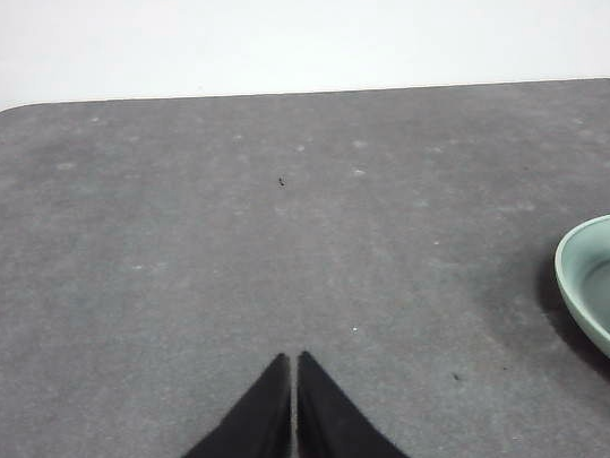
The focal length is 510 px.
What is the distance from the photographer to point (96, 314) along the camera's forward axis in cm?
31.5

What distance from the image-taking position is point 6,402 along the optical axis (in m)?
0.258

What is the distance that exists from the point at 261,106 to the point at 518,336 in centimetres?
45.8

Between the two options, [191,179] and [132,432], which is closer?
[132,432]

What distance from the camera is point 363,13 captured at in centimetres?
66.6

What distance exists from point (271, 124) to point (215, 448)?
0.549 metres

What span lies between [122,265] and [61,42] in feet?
1.362

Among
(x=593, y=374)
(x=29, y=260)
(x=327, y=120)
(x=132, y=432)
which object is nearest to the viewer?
(x=132, y=432)

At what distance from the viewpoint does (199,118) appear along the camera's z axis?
2.049ft

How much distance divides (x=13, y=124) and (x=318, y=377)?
62.4 centimetres

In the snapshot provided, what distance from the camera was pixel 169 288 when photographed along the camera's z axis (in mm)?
338

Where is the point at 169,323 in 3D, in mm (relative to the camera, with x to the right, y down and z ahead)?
(-82, 58, 308)

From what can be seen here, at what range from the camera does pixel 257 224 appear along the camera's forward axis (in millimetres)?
410

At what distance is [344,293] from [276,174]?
0.614 ft

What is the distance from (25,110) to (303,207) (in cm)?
43.0

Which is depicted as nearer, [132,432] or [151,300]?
[132,432]

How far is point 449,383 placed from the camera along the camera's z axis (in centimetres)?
27.1

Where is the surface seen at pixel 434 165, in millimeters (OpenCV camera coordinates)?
(126, -62, 507)

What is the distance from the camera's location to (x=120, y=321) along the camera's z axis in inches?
12.20

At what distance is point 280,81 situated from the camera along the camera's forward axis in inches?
27.40

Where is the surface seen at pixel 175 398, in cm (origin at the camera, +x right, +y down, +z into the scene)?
(-6.6, 8.7, 26.1)

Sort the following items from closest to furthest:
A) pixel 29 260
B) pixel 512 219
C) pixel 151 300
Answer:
1. pixel 151 300
2. pixel 29 260
3. pixel 512 219

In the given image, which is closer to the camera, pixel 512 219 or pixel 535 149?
pixel 512 219
